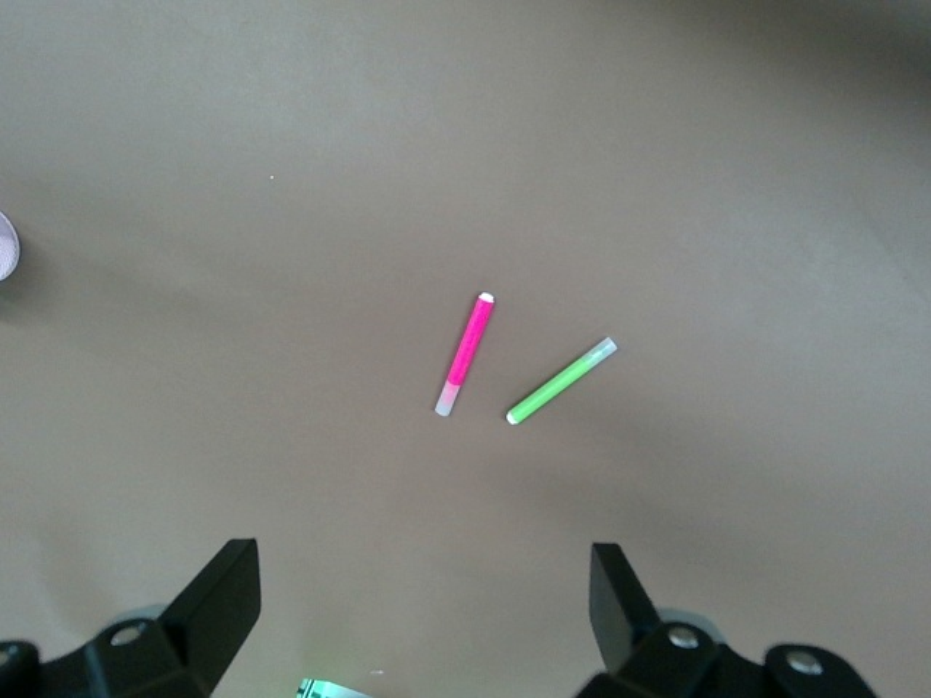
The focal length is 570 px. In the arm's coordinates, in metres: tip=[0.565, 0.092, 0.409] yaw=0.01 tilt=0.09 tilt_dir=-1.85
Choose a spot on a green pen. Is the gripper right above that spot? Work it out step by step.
Green pen: at (605, 348)
Spot straight below the gripper: (465, 328)
Gap right in the image: about 0.140 m
Gap up in the image: about -0.022 m
Image right, in the arm's axes = (cos(yaw), sin(yaw)) = (cos(0.01), sin(0.01)) = (1.000, 0.010)
Image up, in the arm's axes = (-sin(yaw), cos(yaw)) = (-0.010, 1.000)
Move = gap right * image right + gap up * image up = 0.140 * (1.000, 0.010) + (-0.022) * (-0.010, 1.000) = (0.140, -0.021) m
Goal = tip + move = (0.565, 0.092) + (0.140, -0.021) = (0.705, 0.071) m
Distance to move = sqrt(0.140^2 + (-0.021)^2) = 0.142 m
Lined up (within 0.02 m)? 0.142 >= 0.02, so no
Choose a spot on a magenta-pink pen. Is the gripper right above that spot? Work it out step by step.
Magenta-pink pen: at (483, 309)
Spot straight below the gripper: (465, 328)
Gap right in the image: about 0.018 m
Gap up in the image: about 0.019 m
Image right, in the arm's axes = (cos(yaw), sin(yaw)) = (cos(0.01), sin(0.01)) = (1.000, 0.010)
Image up, in the arm's axes = (-sin(yaw), cos(yaw)) = (-0.010, 1.000)
Move = gap right * image right + gap up * image up = 0.018 * (1.000, 0.010) + 0.019 * (-0.010, 1.000) = (0.018, 0.019) m
Goal = tip + move = (0.565, 0.092) + (0.018, 0.019) = (0.583, 0.111) m
Distance to move = sqrt(0.018^2 + 0.019^2) = 0.026 m
Lined up (within 0.02 m)? 0.026 >= 0.02, so no
